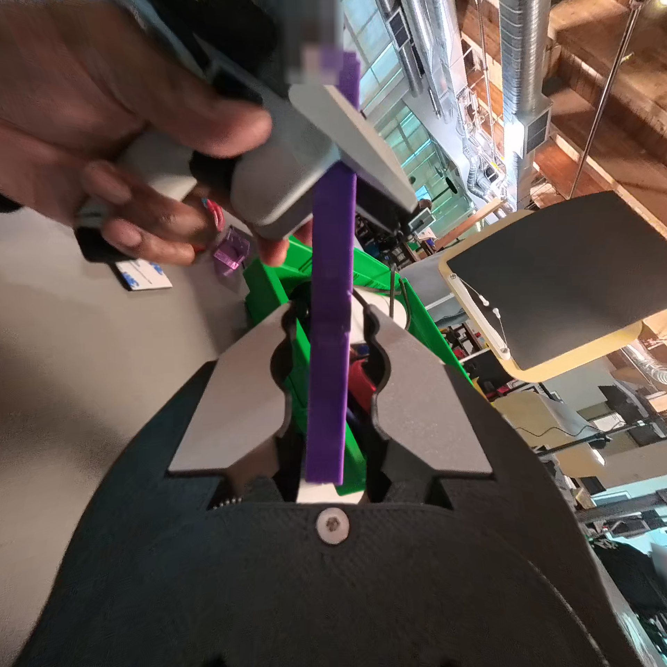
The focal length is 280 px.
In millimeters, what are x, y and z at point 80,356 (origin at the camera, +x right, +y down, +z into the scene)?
(-135, 12, 149)

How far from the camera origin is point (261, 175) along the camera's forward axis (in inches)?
4.57

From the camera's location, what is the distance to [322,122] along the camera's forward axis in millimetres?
104

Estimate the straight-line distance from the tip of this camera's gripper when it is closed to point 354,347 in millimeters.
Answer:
197

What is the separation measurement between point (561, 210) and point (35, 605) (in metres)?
0.869

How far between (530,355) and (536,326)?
0.058 meters

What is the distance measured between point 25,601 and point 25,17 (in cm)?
19.6

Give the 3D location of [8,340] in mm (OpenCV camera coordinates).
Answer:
(-152, 3, 131)

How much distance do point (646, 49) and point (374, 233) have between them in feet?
9.480

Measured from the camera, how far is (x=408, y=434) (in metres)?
0.072

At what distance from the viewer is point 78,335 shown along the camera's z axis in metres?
0.154

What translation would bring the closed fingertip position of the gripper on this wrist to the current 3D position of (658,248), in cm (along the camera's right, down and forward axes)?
(65.1, -15.4, 40.6)

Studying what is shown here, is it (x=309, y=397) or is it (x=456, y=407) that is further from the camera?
(x=309, y=397)

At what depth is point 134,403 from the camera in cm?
15.7

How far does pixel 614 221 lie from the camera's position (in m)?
0.593

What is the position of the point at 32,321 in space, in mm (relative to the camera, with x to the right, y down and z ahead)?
(-152, -6, 142)

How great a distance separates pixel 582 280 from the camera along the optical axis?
0.553 metres

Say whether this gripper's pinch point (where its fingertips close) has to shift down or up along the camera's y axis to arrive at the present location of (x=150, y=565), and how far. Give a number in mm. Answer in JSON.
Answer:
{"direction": "down", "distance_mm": 52}

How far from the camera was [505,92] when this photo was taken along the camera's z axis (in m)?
3.326

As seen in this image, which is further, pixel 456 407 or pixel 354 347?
pixel 354 347

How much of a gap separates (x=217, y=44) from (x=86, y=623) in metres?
0.154

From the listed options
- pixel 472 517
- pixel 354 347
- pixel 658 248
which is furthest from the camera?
pixel 658 248

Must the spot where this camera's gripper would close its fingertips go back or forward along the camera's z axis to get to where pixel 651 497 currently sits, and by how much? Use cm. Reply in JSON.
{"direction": "forward", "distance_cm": 34.7}

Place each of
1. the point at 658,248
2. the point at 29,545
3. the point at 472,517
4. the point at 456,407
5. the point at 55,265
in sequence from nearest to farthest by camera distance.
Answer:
the point at 472,517
the point at 456,407
the point at 29,545
the point at 55,265
the point at 658,248

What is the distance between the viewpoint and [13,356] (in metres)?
0.129

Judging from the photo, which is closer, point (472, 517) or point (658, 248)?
point (472, 517)

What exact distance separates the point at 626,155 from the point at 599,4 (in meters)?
1.582
